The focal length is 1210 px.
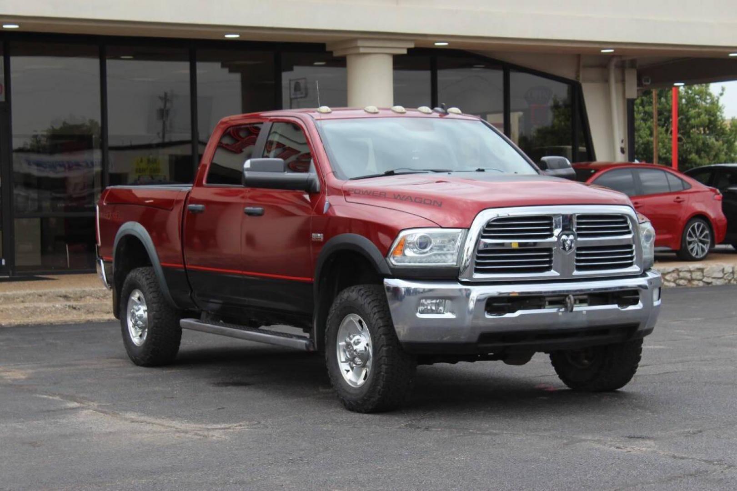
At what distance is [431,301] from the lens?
715cm

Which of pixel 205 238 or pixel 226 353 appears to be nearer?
pixel 205 238

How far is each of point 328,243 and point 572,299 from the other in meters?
1.63

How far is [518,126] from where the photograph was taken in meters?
21.9

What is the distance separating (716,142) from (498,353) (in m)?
67.3

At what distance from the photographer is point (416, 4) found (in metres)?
18.0

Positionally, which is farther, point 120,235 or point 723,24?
point 723,24

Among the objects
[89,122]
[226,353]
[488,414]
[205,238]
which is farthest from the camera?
[89,122]

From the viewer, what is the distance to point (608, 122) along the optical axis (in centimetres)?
2328

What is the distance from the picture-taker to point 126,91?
18.3 meters

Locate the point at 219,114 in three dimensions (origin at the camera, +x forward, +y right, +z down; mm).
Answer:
(19016, -2343, -2060)

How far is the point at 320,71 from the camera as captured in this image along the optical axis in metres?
20.0

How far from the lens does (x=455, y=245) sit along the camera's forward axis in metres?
7.18

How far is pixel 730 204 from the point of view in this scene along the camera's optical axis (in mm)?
21781

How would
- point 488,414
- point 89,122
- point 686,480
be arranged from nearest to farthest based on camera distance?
point 686,480, point 488,414, point 89,122

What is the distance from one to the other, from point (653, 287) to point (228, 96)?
40.4ft

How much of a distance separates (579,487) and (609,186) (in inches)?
538

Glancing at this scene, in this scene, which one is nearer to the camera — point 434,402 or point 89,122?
point 434,402

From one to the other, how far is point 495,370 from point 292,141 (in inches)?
98.4

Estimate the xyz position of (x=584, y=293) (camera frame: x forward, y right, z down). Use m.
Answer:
(7.41, 1.33, 0.29)

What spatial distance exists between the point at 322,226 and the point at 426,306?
1.20 m

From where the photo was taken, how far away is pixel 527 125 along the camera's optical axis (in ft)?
72.4

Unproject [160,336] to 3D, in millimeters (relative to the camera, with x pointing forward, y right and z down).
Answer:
(9977, -1722, 754)
